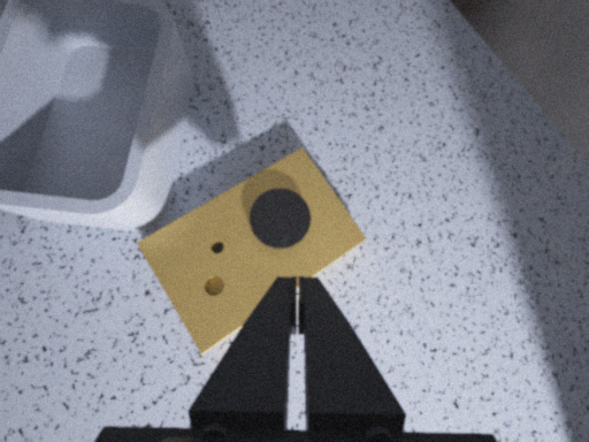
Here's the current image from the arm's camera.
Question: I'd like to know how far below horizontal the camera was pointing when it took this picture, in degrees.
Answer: Approx. 76°.

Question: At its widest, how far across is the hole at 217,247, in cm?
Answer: Approx. 0.8 cm.

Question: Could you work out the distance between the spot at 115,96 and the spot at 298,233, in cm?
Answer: Approx. 16.9 cm.

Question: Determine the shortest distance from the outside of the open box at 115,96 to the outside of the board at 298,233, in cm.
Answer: Approx. 1.0 cm.

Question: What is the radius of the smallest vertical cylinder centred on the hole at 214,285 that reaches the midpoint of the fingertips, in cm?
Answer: Approx. 4.8 cm.

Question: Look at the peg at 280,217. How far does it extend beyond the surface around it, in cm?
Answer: Approx. 0.8 cm.

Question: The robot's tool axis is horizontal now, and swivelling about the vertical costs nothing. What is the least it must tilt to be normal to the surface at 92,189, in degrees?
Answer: Approx. 90°.

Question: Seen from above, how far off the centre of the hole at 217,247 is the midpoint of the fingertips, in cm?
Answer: Approx. 5.4 cm.

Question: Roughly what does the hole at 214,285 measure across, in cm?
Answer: Approx. 1.2 cm.

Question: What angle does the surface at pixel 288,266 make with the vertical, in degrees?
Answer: Approx. 90°.

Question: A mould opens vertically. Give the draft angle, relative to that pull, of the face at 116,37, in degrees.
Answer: Approx. 0°.

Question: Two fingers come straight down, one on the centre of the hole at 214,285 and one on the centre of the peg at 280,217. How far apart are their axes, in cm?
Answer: Approx. 6.0 cm.

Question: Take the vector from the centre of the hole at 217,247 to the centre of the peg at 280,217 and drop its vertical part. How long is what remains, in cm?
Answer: Approx. 4.5 cm.

